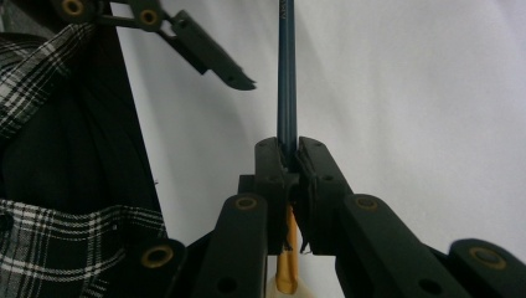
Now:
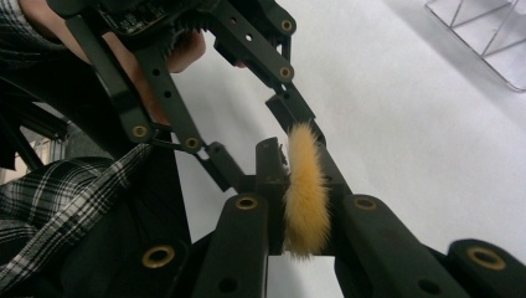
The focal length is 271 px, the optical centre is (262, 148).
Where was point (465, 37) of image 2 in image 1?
out of view
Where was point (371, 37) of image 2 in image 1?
out of view
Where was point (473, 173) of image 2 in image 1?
[450, 89]
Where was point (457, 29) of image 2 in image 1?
out of view
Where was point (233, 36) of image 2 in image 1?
moved
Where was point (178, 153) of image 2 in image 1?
[122, 37]
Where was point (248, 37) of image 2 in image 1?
out of view
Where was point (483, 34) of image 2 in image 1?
out of view
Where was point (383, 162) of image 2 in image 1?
[359, 68]
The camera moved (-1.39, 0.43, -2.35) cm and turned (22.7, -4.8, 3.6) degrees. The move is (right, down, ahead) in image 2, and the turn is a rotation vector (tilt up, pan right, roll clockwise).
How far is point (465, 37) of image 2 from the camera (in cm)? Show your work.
Same point in image 1: out of view, so can't triangulate
Estimated depth: about 24.2 cm
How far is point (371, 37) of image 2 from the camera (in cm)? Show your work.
Same point in image 1: out of view, so can't triangulate
Estimated depth: about 26.9 cm
